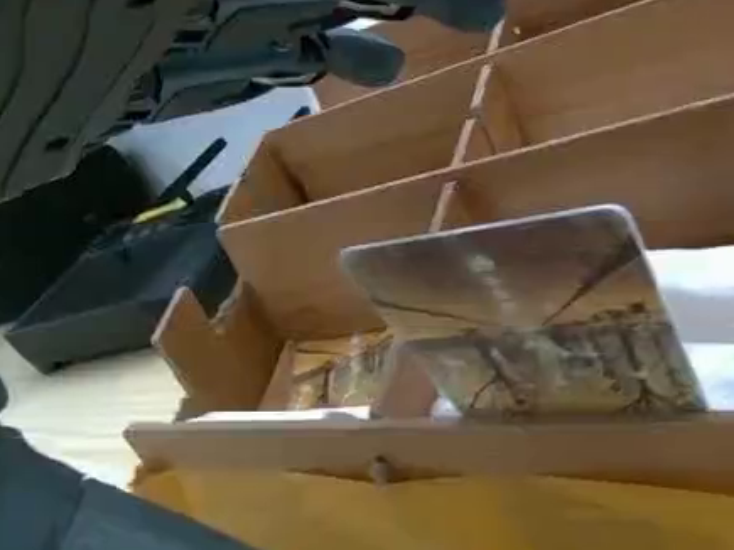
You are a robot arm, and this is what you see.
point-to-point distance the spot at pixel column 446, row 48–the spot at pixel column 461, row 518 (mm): 177
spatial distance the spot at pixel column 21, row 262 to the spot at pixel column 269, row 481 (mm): 630
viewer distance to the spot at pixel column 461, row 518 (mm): 170
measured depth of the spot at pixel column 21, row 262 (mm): 753
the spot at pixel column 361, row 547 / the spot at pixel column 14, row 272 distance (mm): 648
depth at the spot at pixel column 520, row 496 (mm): 156
